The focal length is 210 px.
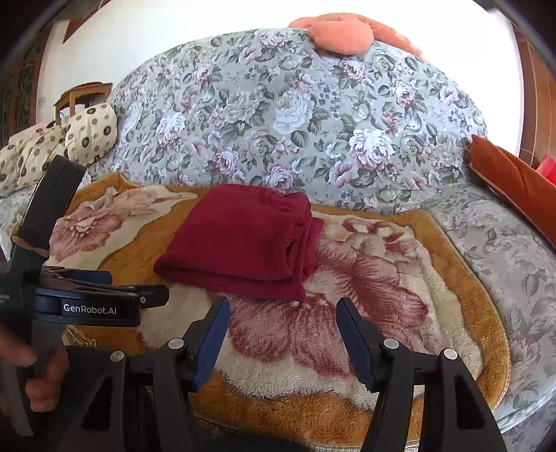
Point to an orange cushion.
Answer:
(514, 177)

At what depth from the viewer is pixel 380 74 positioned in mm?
402

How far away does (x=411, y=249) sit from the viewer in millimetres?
343

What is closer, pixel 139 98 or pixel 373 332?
pixel 373 332

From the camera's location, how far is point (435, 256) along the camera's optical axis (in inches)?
12.28

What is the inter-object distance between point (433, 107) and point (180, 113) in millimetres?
766

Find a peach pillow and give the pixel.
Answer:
[341,33]

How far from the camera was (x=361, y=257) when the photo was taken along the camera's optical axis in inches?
12.40

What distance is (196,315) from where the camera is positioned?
8.17 inches

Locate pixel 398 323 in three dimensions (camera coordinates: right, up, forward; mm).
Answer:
(133, -86, 204)

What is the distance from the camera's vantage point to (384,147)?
46.2cm

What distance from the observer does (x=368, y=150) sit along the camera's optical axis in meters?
0.471

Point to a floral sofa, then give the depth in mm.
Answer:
(295, 114), 490 mm

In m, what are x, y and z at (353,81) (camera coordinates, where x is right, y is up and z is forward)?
(0.201, 0.449, 0.428)

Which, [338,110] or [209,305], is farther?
[338,110]

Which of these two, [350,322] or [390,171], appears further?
[390,171]

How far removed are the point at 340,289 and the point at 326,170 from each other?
13.35 inches

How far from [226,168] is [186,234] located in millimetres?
337

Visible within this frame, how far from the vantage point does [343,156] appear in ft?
1.583

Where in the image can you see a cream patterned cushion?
(90, 132)

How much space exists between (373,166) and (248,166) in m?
0.319
